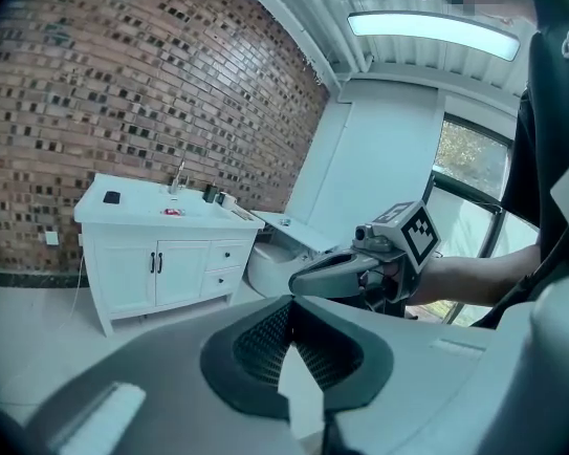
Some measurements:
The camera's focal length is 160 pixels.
the surface at (221,291) distance from lens ... 112.0 centimeters
camera distance the surface at (363,195) minus the surface at (370,260) ... 133.9 centimeters
the surface at (379,157) distance from lens ... 139.1 centimeters
camera depth of the surface at (434,230) ... 15.3 centimeters
distance from camera to the surface at (167,245) ... 68.8 centimeters
the surface at (320,124) distance to camera ... 178.7 centimeters
